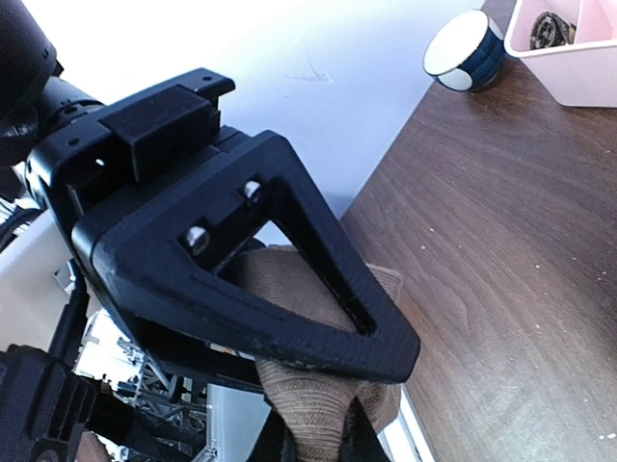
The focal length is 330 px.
If you stretched a string from the spot at pixel (533, 324) straight to the spot at pixel (380, 264), how long would it be? No need to be exact. Tell me briefly.
roughly 22 cm
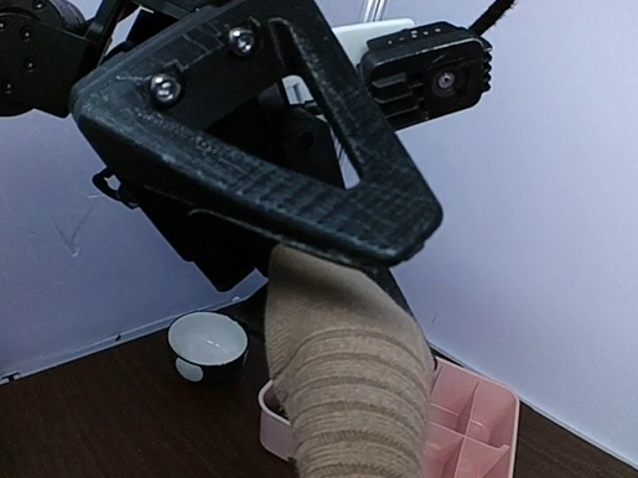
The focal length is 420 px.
If you stretched a string from the spot at pixel (301, 183) straight to the spot at pixel (548, 436), how long would it be? No need to be exact. Tell me briefly.
roughly 71 cm
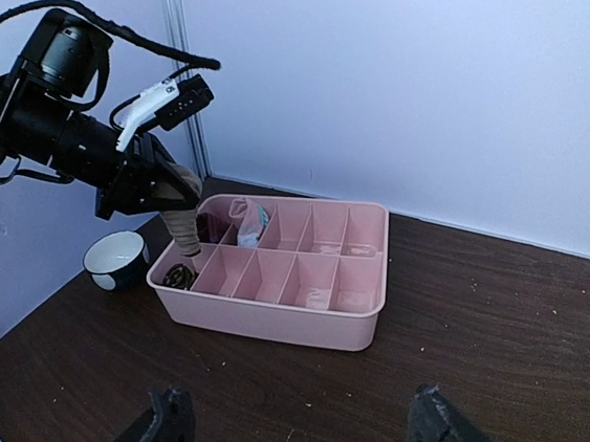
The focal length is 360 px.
If you stretched a string from the spot at pixel (36, 287) straight to the spot at pixel (377, 280), how long would it be? No need to be exact. Tell me briefly.
roughly 63 cm
